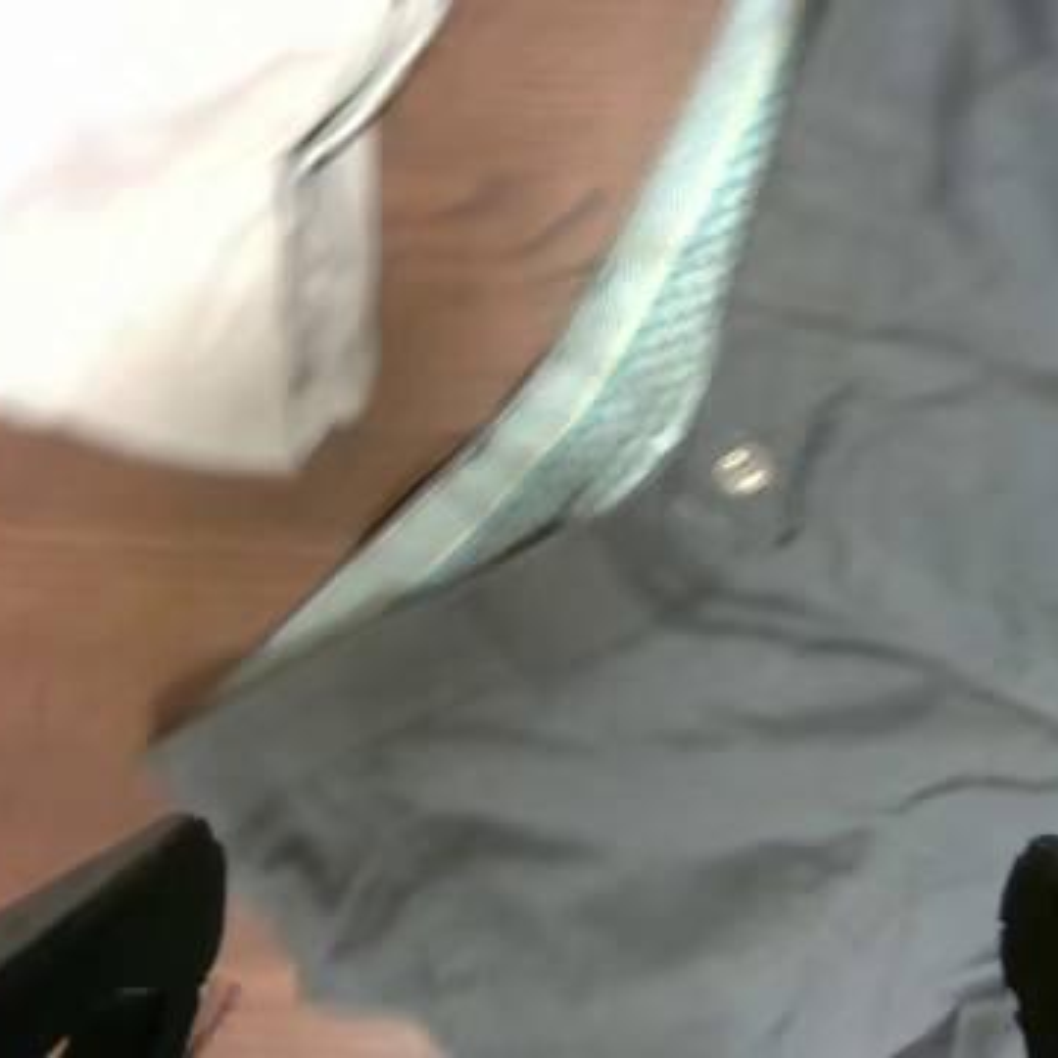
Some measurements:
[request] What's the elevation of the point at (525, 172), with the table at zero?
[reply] It's 0.000 m up.
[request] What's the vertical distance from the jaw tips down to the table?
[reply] I'd estimate 0.231 m.
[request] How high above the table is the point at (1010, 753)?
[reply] Its height is 0.000 m.
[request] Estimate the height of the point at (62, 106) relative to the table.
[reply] Its height is 0.039 m.
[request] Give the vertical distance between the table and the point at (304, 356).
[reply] Its height is 0.036 m.
